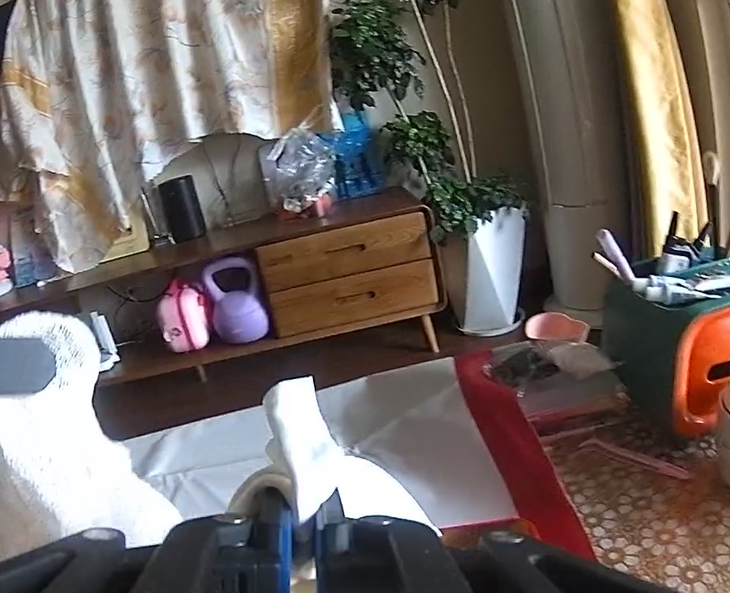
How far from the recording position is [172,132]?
1.723 metres

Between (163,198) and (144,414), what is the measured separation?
698mm

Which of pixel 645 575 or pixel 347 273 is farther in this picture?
pixel 347 273

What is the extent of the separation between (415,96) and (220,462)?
142.0 cm

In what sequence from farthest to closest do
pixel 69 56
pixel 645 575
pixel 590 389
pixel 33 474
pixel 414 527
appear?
pixel 69 56, pixel 590 389, pixel 645 575, pixel 33 474, pixel 414 527

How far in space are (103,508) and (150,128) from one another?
1764mm

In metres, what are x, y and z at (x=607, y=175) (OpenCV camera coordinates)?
(0.696, -0.352, 1.585)

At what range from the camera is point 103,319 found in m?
1.815

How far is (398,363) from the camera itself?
5.781ft

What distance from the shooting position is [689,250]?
0.511 metres

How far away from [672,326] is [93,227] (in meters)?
1.795

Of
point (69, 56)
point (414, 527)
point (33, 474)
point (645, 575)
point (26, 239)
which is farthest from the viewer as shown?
point (26, 239)

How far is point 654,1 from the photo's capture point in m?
1.277

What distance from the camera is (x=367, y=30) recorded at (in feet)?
5.096

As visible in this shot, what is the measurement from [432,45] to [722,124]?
0.859 metres

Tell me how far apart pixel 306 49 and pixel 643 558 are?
1690mm

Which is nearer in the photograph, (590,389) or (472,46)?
(590,389)

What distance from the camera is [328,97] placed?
5.564 ft

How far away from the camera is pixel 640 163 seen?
4.678 feet

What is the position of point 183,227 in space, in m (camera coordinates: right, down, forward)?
(-0.585, -0.230, 1.867)

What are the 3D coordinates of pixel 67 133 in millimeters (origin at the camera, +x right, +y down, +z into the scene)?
(-935, -543, 1691)

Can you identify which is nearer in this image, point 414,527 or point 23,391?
point 414,527

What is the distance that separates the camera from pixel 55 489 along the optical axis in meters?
0.145
